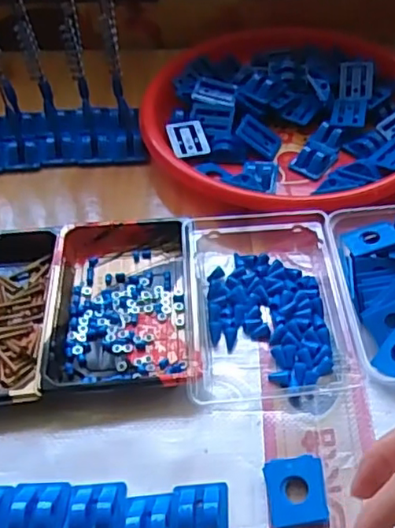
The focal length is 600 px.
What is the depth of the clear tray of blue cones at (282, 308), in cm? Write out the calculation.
Endpoints: (272, 214), (271, 399)
Real size ≈ 14.3 cm
Size in the image = √((272 - 271)² + (399 - 214)²) = 185 px
Distance from the camera = focal length × real size / size in the image = 600 × 14.3 / 185 = 46.4 cm
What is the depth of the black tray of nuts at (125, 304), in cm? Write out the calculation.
Endpoints: (119, 222), (117, 385)
Real size ≈ 12.4 cm
Size in the image = √((119 - 117)² + (385 - 222)²) = 163 px
Distance from the camera = focal length × real size / size in the image = 600 × 12.4 / 163 = 45.6 cm
